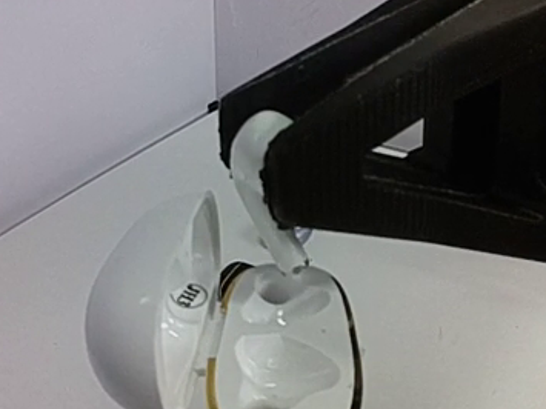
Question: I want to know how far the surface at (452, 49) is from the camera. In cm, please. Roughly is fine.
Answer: 8 centimeters

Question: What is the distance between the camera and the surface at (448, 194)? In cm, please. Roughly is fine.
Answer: 9 centimeters

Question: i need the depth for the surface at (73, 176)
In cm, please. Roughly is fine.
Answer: 79 centimeters

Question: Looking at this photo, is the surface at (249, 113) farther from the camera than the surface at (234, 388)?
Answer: Yes

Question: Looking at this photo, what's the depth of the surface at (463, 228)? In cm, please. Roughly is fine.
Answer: 10 centimeters

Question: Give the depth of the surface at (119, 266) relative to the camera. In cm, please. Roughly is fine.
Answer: 8 centimeters

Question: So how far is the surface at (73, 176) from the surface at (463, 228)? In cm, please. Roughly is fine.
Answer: 78 centimeters

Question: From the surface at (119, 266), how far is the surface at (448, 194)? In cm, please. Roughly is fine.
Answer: 6 centimeters

